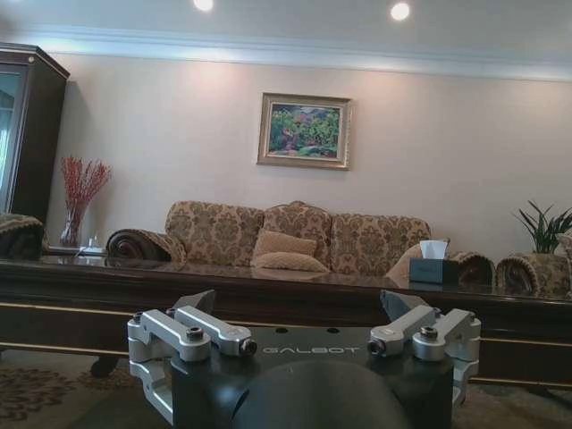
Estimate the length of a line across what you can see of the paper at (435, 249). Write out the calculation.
Physical span ≈ 8.2 cm
Endpoints: (421, 249), (446, 249)
Span in pixels = 446 - 421 = 25 px
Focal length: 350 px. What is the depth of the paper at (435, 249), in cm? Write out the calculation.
Distance from the camera = focal length × physical span / span in pixels = 350 × 8.2 / 25 = 114.8 cm
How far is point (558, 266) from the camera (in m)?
1.663
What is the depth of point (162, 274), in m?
0.802
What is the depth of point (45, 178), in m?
2.931
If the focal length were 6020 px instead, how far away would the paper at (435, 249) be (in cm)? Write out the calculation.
Distance from the camera = focal length × physical span / span in pixels = 6020 × 8.2 / 25 = 1974.6 cm
